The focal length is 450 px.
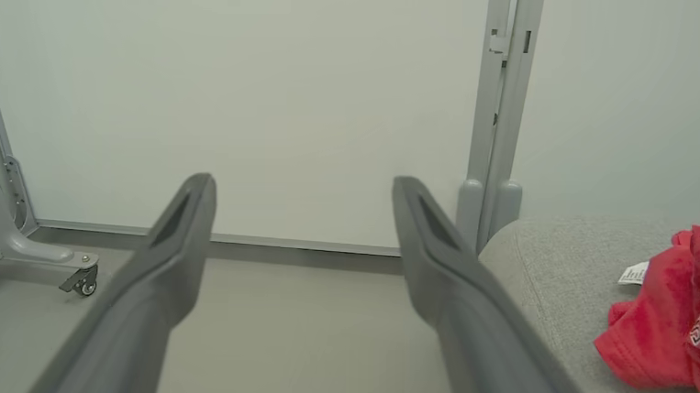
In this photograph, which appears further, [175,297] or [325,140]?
[325,140]

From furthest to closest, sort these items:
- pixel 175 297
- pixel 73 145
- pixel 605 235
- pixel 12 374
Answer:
pixel 73 145 → pixel 12 374 → pixel 605 235 → pixel 175 297

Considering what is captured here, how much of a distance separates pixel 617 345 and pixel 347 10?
595mm

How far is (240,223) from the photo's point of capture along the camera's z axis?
0.933 metres

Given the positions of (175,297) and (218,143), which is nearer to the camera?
(175,297)

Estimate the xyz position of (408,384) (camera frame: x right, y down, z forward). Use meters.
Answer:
(0.087, 0.289, 0.741)

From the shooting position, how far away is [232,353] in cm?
77.4

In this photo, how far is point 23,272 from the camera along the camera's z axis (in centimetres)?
88.9

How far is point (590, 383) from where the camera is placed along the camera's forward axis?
1.114 feet

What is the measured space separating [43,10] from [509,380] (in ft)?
3.198

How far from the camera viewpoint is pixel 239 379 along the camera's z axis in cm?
73.0

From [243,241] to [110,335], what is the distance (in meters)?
0.907

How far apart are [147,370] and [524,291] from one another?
1.393ft

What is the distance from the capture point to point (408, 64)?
0.761 metres

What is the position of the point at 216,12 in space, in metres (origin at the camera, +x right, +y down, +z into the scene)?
(-0.232, -0.321, 0.732)

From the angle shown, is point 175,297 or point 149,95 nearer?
point 175,297

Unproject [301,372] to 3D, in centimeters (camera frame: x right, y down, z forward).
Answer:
(-8.1, 28.4, 75.0)

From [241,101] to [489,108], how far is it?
0.437 metres

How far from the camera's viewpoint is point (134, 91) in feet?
2.651

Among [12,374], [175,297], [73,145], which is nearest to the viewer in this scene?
[175,297]

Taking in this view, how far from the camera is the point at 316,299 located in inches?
35.50

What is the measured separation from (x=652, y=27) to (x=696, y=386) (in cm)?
62.1

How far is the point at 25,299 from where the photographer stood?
0.857 metres
